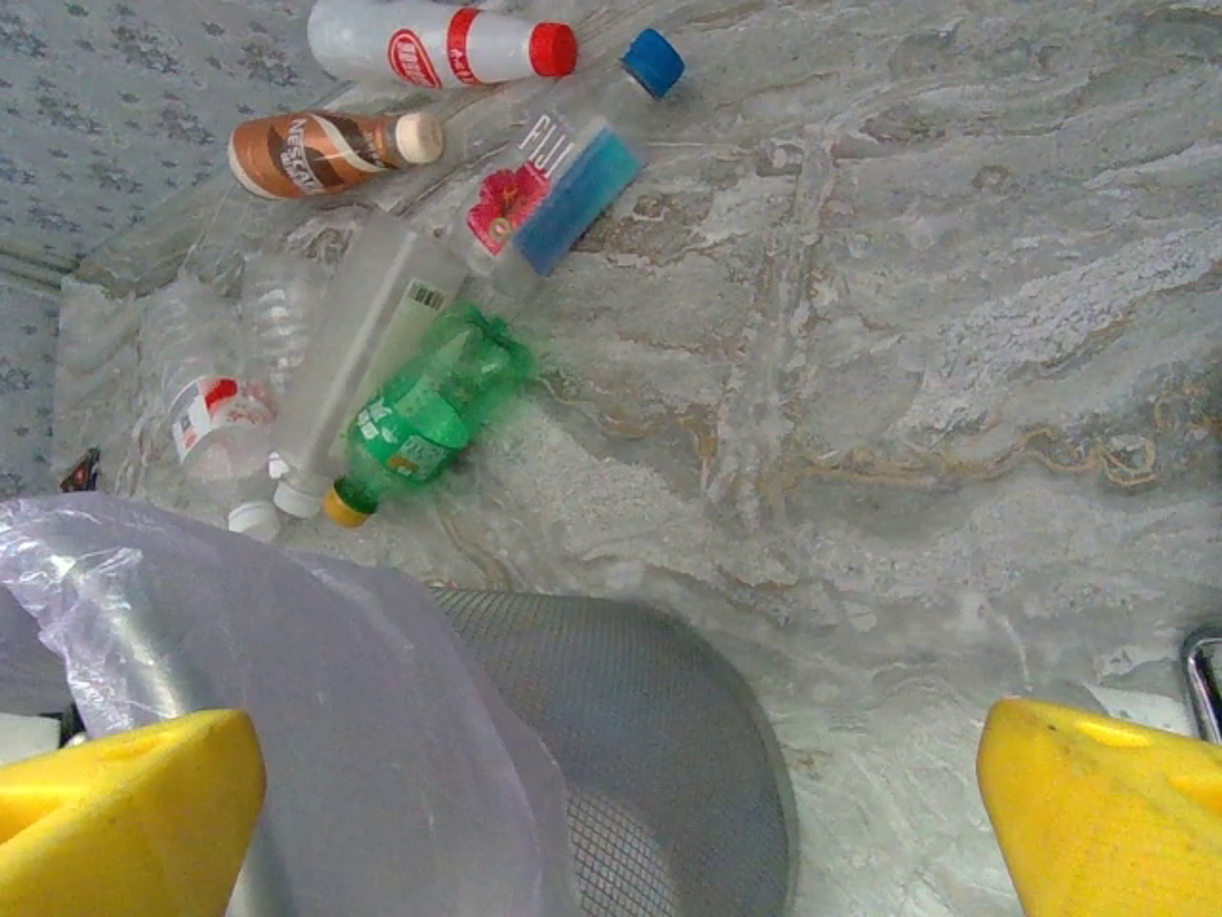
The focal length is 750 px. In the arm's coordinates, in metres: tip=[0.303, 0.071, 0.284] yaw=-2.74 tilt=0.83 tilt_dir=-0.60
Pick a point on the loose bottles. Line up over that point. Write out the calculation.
Loose bottles: pixel (430, 411)
Where the gripper would land: (942, 656)
Gap right in the picture ≈ -0.248 m
Gap up in the picture ≈ 0.138 m
Picture right, in the arm's axes = (cos(yaw), sin(yaw)) = (cos(-2.74), sin(-2.74)) = (-0.920, -0.391)
Picture up, in the arm's axes = (-sin(yaw), cos(yaw)) = (0.391, -0.920)
Move = gap right × picture right + gap up × picture up = -0.248 × (-0.920, -0.391) + 0.138 × (0.391, -0.920) = (0.282, -0.030) m
Goal = tip + move = (0.303, 0.071) + (0.282, -0.030) = (0.585, 0.041) m
Distance to move = √(0.282² + (-0.030)²) = 0.284 m
Lined up to begin with (within 0.02 m)? 0.284 ≥ 0.02, so no
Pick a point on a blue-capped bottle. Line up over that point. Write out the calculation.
Blue-capped bottle: pixel (573, 182)
Where the gripper would land: (942, 656)
Gap right in the picture ≈ -0.156 m
Gap up in the picture ≈ 0.257 m
Picture right, in the arm's axes = (cos(yaw), sin(yaw)) = (cos(-2.74), sin(-2.74)) = (-0.920, -0.391)
Picture up, in the arm's axes = (-sin(yaw), cos(yaw)) = (0.391, -0.920)
Move = gap right × picture right + gap up × picture up = -0.156 × (-0.920, -0.391) + 0.257 × (0.391, -0.920) = (0.244, -0.175) m
Goal = tip + move = (0.303, 0.071) + (0.244, -0.175) = (0.547, -0.104) m
Distance to move = √(0.244² + (-0.175)²) = 0.300 m
Lined up to begin with (within 0.02 m)? 0.300 ≥ 0.02, so no
